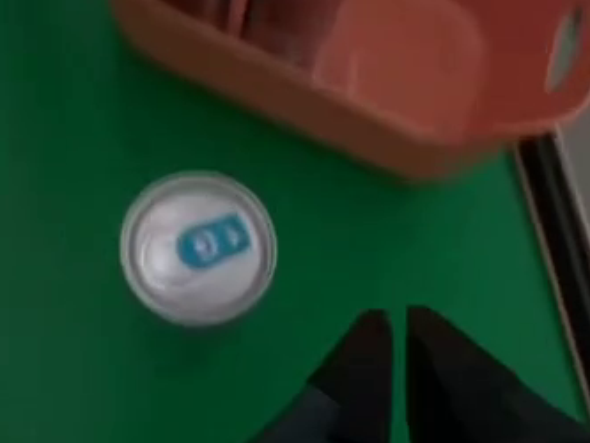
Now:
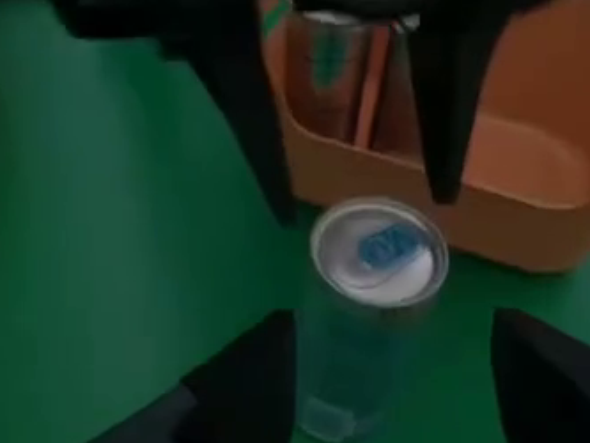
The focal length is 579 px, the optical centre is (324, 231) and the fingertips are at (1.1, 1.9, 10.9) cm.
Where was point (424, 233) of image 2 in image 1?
[257, 223]
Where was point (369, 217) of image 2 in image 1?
[190, 195]
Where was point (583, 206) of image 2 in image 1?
[456, 145]
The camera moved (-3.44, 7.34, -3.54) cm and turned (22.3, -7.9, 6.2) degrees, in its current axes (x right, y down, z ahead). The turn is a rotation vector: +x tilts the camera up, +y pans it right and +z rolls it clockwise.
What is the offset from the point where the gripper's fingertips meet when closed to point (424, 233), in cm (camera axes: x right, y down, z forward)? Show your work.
In image 1: (257, 223)
Lens distortion: small
With the camera's turn undone = (257, 223) rotated by (-22.3, 7.9, -6.2) degrees = (348, 462)
Shift in y = 462 - 233 = 229 px
Pixels from centre = 462 - 231 = 231 px
Depth = (focal length * move down - pixels from centre * move ahead) / shift = (579 * 7.34 - 231 * (-3.54)) / 229 = (4249.86 - (-817.74)) / 229 = 5067.6 / 229 = 22.1 cm
Right of the camera = (x - centre x) * depth / focal length = (424 - 324) * 22.1 / 579 = 3.8 cm
Down from the camera = (y - centre y) * depth / focal length = (233 - 231) * 22.1 / 579 = 0.1 cm
From the fingertips = (right, down, depth) - fingertips = (3.8, 0.1, 22.1) - (1.1, 1.9, 10.9) = (2.7, -1.8, 11.2) cm
Between the fingers? no
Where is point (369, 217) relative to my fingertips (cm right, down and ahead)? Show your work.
In image 1: (190, 195)
Lens distortion: small
With the camera's turn undone = (190, 195) rotated by (-22.3, 7.9, -6.2) degrees = (277, 437)
Shift in y = 437 - 217 = 220 px
Pixels from centre = 437 - 231 = 206 px
Depth = (focal length * move down - pixels from centre * move ahead) / shift = (579 * 7.34 - 206 * (-3.54)) / 220 = (4249.86 - (-729.24)) / 220 = 4979.1 / 220 = 22.6 cm
Right of the camera = (x - centre x) * depth / focal length = (369 - 324) * 22.6 / 579 = 1.8 cm
Down from the camera = (y - centre y) * depth / focal length = (217 - 231) * 22.6 / 579 = -0.5 cm
From the fingertips = (right, down, depth) - fingertips = (1.8, -0.5, 22.6) - (1.1, 1.9, 10.9) = (0.7, -2.4, 11.7) cm
Between the fingers? no
